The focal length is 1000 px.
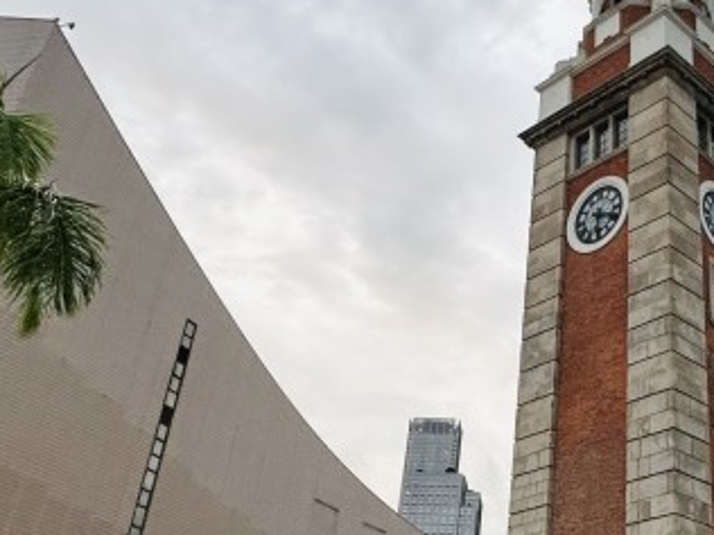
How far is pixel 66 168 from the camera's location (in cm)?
3399

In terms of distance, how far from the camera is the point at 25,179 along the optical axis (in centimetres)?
918

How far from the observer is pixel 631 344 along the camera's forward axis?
18685 mm

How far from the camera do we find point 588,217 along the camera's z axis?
21.6 m

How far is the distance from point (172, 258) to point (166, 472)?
7750 millimetres

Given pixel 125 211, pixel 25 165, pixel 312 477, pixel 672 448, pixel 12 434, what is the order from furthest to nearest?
pixel 312 477 → pixel 125 211 → pixel 12 434 → pixel 672 448 → pixel 25 165

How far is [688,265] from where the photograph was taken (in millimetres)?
18982

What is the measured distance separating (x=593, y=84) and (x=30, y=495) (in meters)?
19.7

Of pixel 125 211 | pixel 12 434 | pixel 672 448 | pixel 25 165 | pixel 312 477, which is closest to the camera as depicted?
pixel 25 165

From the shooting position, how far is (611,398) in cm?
1865

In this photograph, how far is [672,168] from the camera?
65.1 feet

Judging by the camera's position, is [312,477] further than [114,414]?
Yes

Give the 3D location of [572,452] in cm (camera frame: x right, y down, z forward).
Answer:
(421, 359, 1901)

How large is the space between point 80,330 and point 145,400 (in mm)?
4270

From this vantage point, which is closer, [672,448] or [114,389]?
[672,448]

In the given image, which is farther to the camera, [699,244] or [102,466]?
[102,466]

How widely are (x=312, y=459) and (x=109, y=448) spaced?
15094 mm

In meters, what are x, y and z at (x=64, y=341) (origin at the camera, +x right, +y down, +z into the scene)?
(-8.03, 2.24, 33.20)

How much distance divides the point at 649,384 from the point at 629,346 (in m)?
1.07

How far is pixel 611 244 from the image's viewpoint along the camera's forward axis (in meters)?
20.4

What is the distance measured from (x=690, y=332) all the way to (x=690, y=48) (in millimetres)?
7375

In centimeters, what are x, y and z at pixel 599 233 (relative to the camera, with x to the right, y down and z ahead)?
(522, -75, 2095)

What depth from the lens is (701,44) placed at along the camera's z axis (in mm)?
23045
